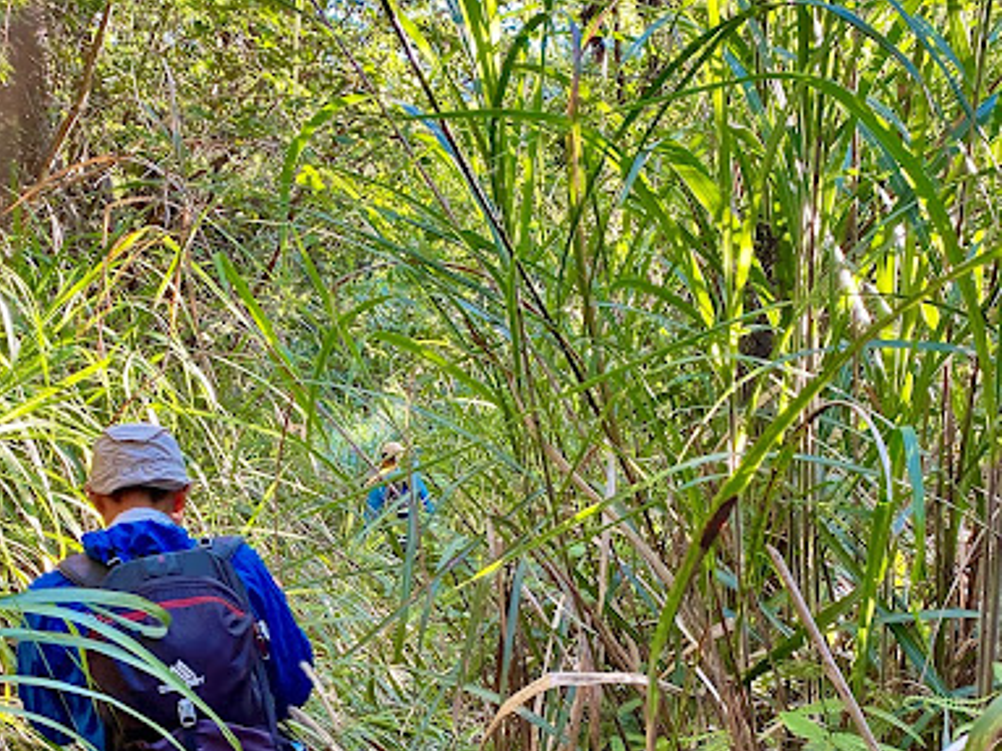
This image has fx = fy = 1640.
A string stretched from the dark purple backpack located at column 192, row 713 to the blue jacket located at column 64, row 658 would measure 37 cm.
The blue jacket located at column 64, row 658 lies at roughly 331 cm from the camera.
